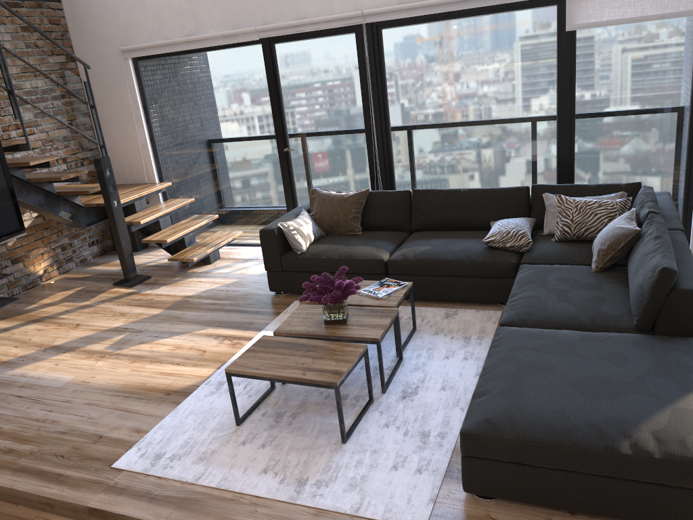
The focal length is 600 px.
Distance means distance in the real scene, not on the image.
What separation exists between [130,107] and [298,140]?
195 cm

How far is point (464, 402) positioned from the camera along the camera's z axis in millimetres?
3208

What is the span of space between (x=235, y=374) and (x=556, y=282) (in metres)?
1.98

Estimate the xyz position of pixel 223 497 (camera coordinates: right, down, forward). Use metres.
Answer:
(-0.56, 1.04, 2.73)

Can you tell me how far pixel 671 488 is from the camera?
2173 mm

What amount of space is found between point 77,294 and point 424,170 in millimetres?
3445

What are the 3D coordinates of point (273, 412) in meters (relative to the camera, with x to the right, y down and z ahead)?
(-0.41, 0.79, 3.34)

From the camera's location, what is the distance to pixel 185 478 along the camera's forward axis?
288 centimetres

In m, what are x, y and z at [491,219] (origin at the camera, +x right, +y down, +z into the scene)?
(1.16, -0.39, 4.78)

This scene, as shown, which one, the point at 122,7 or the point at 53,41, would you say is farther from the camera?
the point at 122,7

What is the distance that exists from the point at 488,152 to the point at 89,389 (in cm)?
366

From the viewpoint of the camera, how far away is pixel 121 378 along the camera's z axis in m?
3.93

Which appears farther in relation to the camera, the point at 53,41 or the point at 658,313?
the point at 53,41

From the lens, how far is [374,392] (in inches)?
134

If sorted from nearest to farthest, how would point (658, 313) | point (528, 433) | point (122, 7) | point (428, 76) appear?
point (528, 433) → point (658, 313) → point (428, 76) → point (122, 7)

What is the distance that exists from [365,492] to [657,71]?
3.87 metres

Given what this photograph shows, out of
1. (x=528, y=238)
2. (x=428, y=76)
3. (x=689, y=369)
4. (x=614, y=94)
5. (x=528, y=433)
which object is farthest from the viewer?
(x=428, y=76)

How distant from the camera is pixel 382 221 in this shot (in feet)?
16.9

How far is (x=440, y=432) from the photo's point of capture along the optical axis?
299 cm

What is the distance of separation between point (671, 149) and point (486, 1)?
186 cm

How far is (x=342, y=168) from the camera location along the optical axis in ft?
19.0

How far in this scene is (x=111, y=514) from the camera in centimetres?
273

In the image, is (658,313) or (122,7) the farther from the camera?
(122,7)
